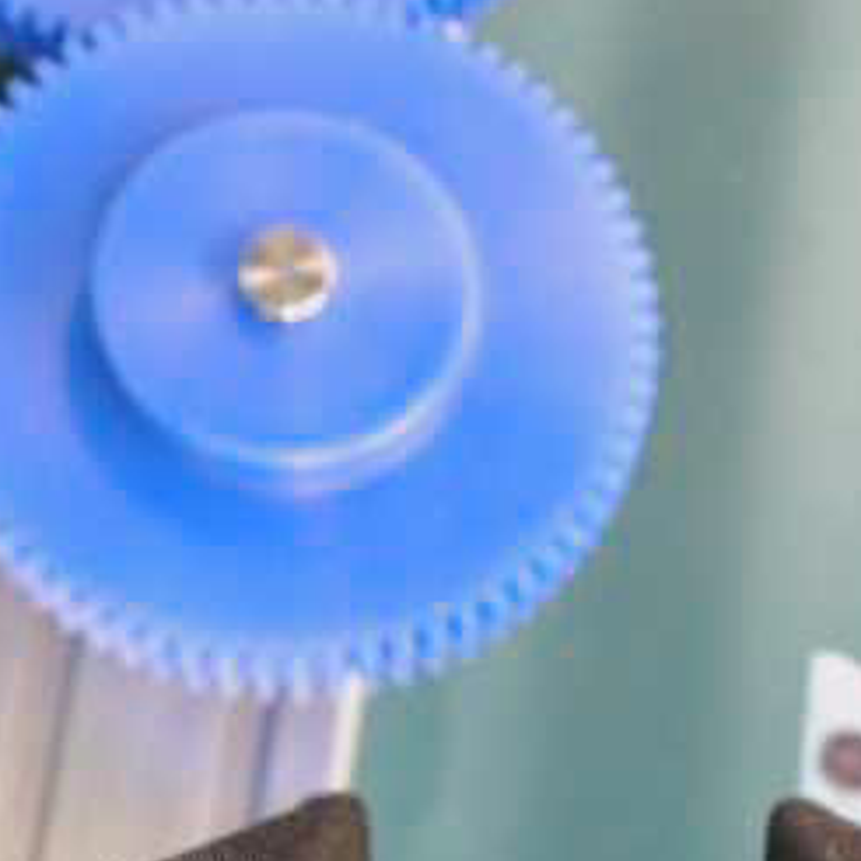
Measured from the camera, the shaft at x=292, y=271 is 273 millimeters away.
